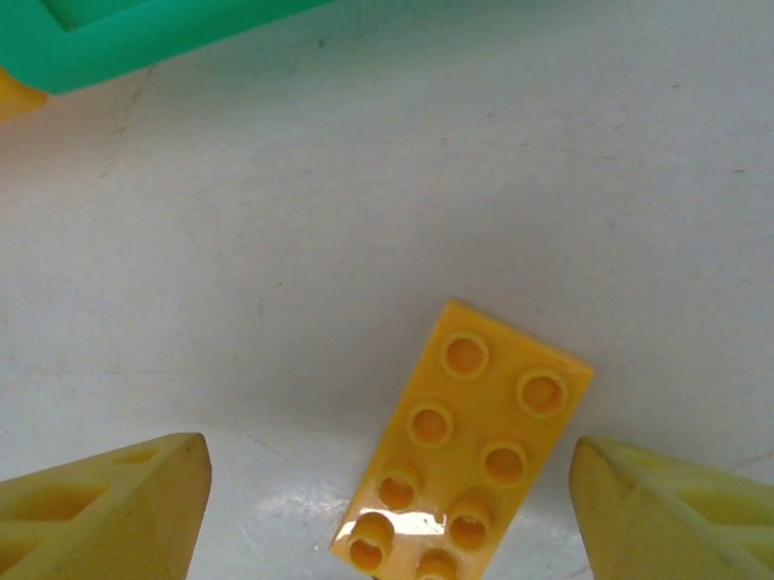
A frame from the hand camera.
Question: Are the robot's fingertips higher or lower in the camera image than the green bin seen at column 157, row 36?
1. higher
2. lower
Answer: 2.

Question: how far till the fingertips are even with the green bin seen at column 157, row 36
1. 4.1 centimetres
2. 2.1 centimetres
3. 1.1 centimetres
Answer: 2.

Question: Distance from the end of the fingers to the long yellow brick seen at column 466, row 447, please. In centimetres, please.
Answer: 1.6 centimetres.

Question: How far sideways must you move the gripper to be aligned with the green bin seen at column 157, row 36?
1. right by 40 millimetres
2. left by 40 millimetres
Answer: 2.

